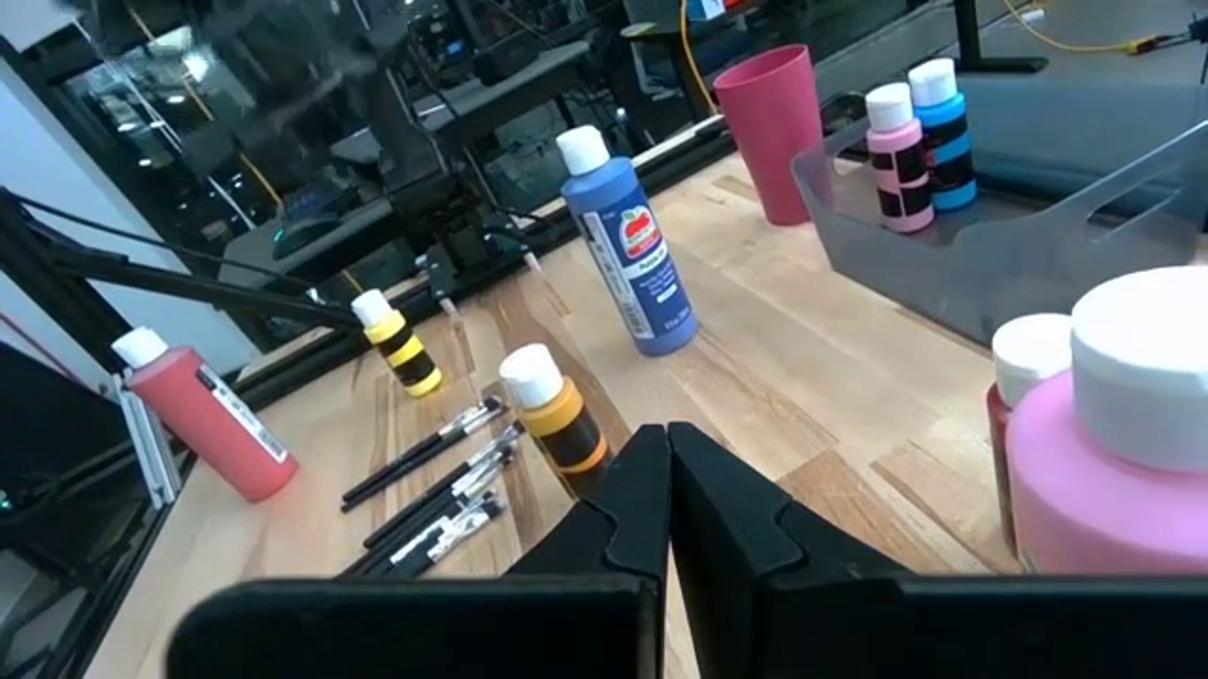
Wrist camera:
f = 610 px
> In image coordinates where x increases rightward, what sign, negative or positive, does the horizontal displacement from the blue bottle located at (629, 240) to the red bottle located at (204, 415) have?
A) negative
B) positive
A
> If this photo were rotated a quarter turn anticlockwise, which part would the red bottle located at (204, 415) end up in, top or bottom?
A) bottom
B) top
A
